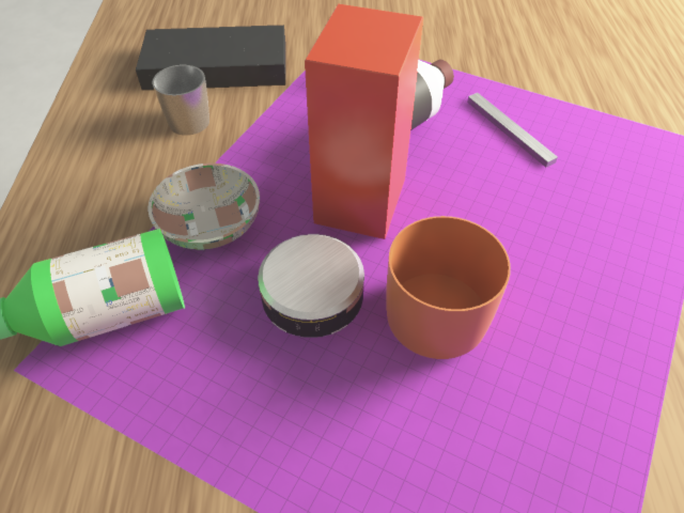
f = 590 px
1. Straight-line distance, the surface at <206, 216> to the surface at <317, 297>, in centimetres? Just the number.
15.9
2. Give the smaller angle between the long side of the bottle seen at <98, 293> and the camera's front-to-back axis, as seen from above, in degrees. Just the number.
68
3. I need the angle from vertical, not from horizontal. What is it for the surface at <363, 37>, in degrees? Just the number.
90
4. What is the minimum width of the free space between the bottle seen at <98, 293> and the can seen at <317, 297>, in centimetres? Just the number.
6.1
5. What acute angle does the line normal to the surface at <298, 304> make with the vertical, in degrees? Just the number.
0
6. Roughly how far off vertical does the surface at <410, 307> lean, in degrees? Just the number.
0
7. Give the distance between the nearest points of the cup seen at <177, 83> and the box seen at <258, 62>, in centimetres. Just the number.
3.5
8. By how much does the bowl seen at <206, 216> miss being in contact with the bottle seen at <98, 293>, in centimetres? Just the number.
0.5
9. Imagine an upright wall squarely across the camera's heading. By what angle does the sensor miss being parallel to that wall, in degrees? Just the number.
51
